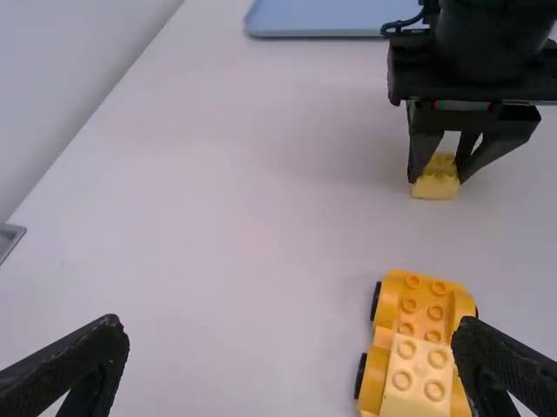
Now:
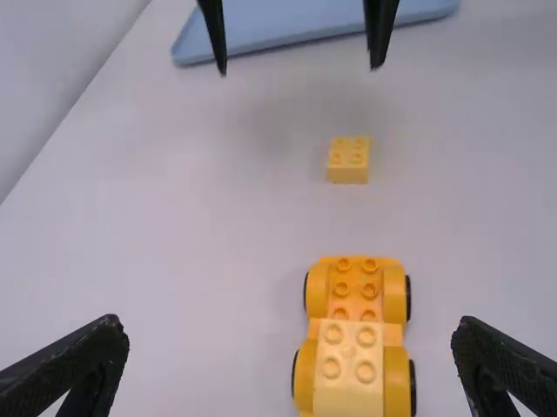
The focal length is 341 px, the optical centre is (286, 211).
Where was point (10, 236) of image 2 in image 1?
[76, 184]
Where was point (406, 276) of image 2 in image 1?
[475, 307]
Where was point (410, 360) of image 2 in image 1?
hidden
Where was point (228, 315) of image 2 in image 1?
[290, 305]
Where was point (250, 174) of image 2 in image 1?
[319, 168]
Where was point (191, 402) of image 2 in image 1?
[250, 379]
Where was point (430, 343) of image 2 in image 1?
hidden
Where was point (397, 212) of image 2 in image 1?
[463, 237]
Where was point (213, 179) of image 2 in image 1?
[281, 166]
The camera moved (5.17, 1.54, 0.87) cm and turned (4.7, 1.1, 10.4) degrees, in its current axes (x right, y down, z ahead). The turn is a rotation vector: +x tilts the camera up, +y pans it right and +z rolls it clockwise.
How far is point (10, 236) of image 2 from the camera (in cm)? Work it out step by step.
Same point in image 1: (76, 184)
Lens distortion: small
Without the rotation = (76, 184) rotated by (-4.7, -1.1, -10.4) degrees = (68, 251)
Parallax in x = 68 - 10 = 58 px
Pixels from centre = 68 - 286 = -218 px
Depth = (focal length * move right - pixels from centre * move ahead) / parallax = (341 * 5.17 - (-218) * 0.87) / 58 = (1762.97 - (-189.66)) / 58 = 1952.63 / 58 = 33.7 cm
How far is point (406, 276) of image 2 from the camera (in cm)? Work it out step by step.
Same point in image 1: (475, 307)
Lens distortion: small
Without the rotation = (475, 307) rotated by (-4.7, -1.1, -10.4) degrees = (488, 301)
Parallax in x = 488 - 406 = 82 px
Pixels from centre = 488 - 286 = 202 px
Depth = (focal length * move right - pixels from centre * move ahead) / parallax = (341 * 5.17 - 202 * 0.87) / 82 = (1762.97 - 175.74) / 82 = 1587.23 / 82 = 19.4 cm
